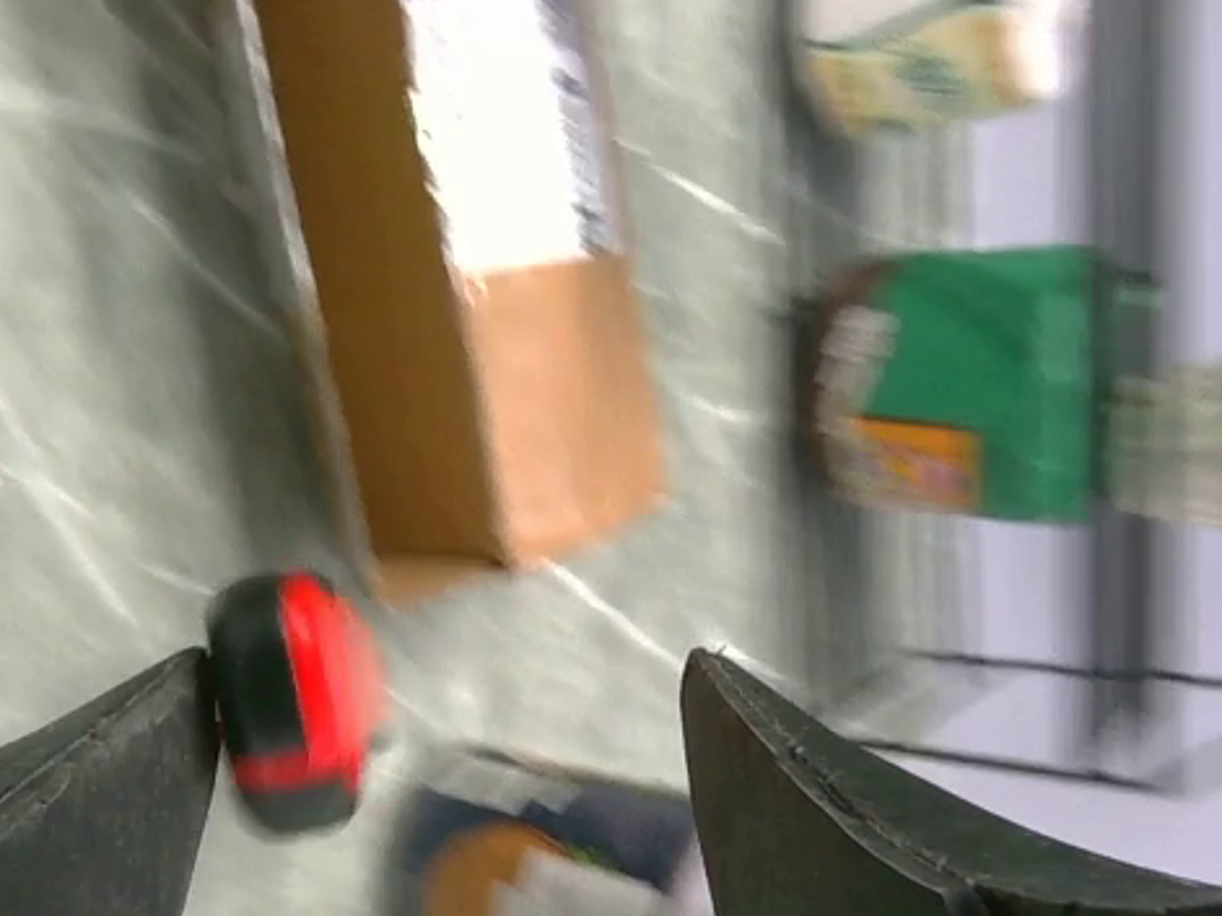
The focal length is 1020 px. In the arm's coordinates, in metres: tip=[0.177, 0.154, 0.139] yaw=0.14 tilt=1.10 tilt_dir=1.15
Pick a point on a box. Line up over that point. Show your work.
Box: at (452, 245)
Going straight down, the gripper lands at: (61, 617)
Offset right in the image ≈ 0.059 m
Offset up in the image ≈ 0.086 m
Image right, in the arm's axes = (cos(yaw), sin(yaw)) = (cos(0.14), sin(0.14)) = (0.990, 0.140)
Image up, in the arm's axes = (-sin(yaw), cos(yaw)) = (-0.140, 0.990)
Move = offset right × image right + offset up × image up = 0.059 × (0.990, 0.140) + 0.086 × (-0.140, 0.990) = (0.046, 0.093) m
New position = tip + move = (0.177, 0.154) + (0.046, 0.093) = (0.223, 0.247) m
Distance to move = √(0.046² + 0.093²) = 0.104 m
Lined up already (within 0.02 m)? 0.104 ≥ 0.02, so no
